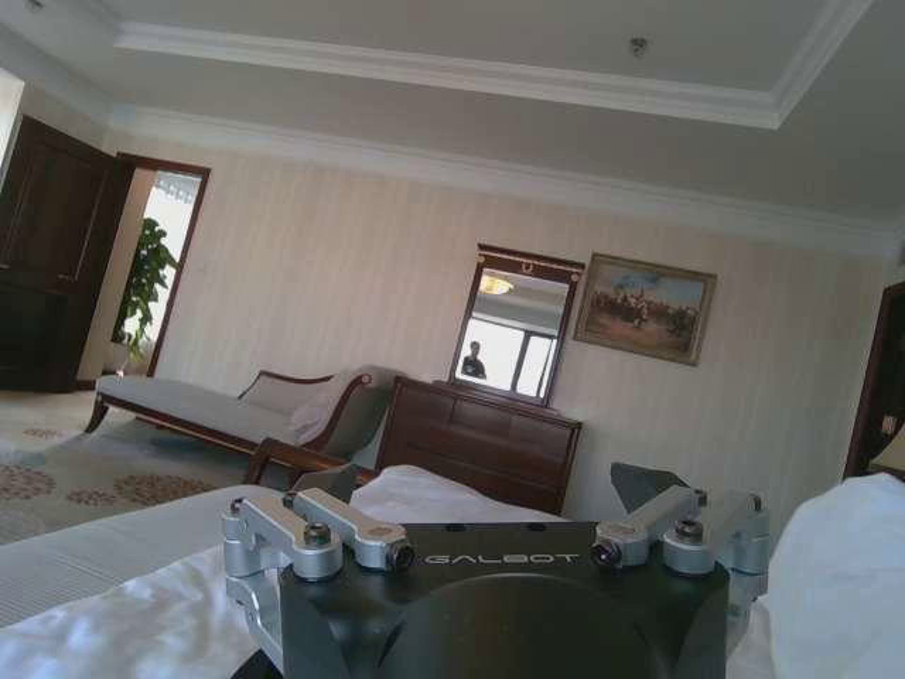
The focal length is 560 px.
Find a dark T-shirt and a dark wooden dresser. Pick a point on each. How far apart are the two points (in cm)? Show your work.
Dark T-shirt: at (473, 367), depth ~ 369.8 cm
Dark wooden dresser: at (506, 449), depth ~ 317.2 cm
Difference in the image plane ~ 48.0 cm
Depth difference = 369.8 - 317.2 = 52.6 cm
Distance = sqrt(difference in the image plane**2 + depth difference**2) = sqrt(48.0**2 + 52.6**2) = 71.2 cm
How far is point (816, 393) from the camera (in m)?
3.27
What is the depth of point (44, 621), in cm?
56.8
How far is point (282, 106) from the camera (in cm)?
370.7
